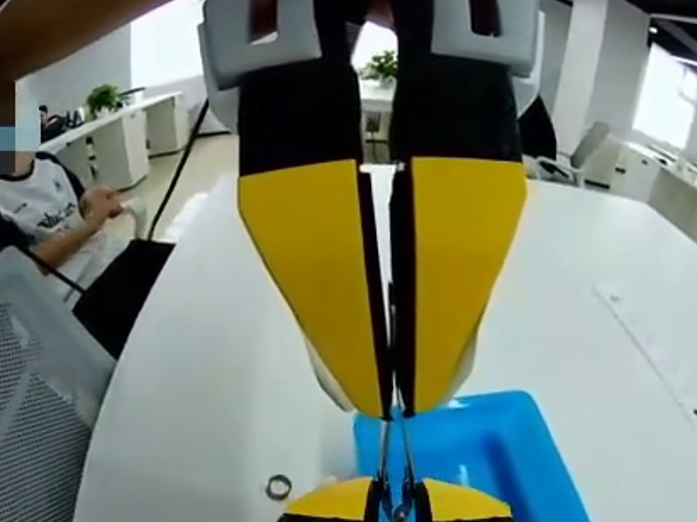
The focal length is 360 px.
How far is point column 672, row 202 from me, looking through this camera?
1.99 meters

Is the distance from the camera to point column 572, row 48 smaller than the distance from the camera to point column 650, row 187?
nope

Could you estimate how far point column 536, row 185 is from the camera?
0.76 meters

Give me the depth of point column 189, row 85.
3.83 meters

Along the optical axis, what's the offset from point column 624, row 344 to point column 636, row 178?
2.04 meters

